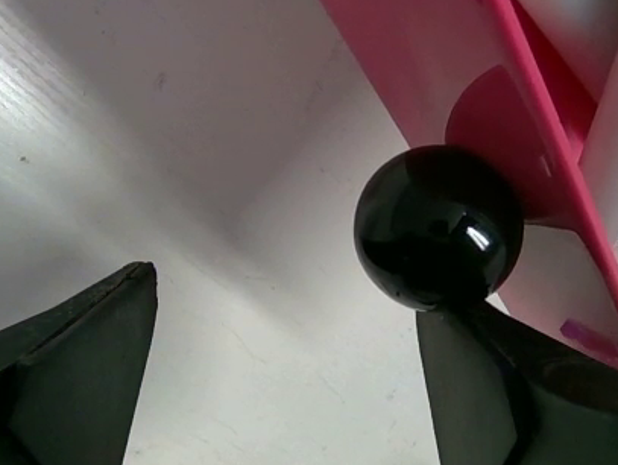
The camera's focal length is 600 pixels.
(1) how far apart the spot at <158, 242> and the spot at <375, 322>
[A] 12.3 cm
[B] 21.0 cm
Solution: A
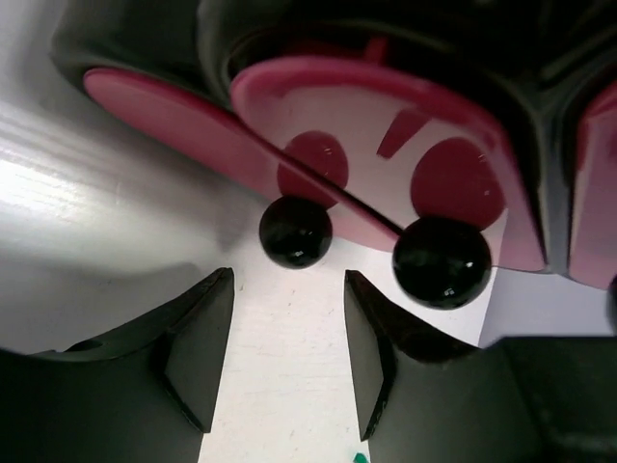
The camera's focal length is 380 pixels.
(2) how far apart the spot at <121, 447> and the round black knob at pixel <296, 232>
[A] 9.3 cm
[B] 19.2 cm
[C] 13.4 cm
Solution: A
